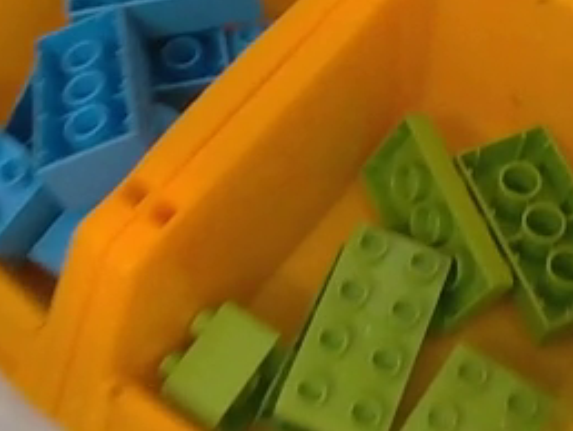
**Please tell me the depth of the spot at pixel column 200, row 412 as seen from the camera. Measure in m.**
About 0.237 m.

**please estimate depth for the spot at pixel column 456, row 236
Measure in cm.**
About 26.5 cm.

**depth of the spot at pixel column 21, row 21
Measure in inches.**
About 12.1 in.

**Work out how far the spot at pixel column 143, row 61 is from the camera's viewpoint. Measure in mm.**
About 287 mm.

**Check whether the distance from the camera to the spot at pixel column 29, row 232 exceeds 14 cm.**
Yep.

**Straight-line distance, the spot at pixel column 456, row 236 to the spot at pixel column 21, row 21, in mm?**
About 167 mm.

